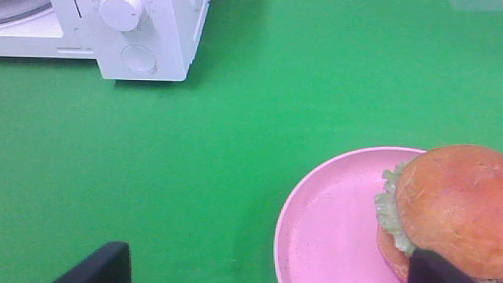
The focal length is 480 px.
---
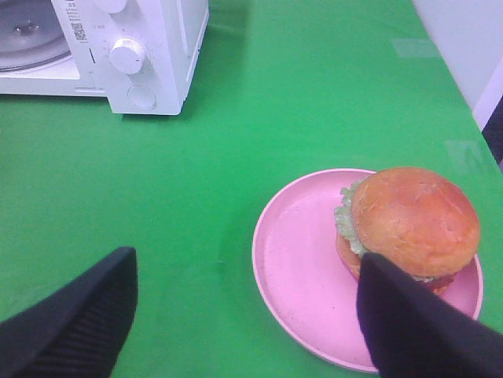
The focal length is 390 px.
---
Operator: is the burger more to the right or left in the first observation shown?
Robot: Right.
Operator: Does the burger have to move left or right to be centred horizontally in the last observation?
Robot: Left.
